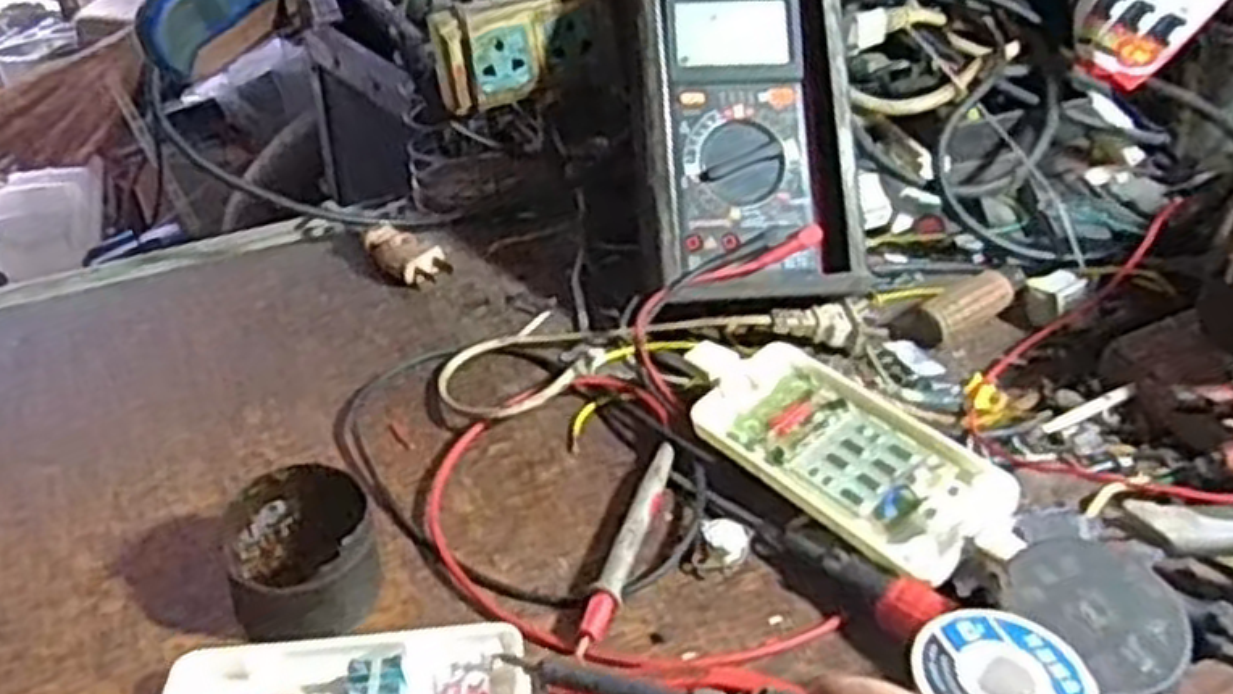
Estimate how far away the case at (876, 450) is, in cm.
47.4
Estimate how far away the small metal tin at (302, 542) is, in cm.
44.6
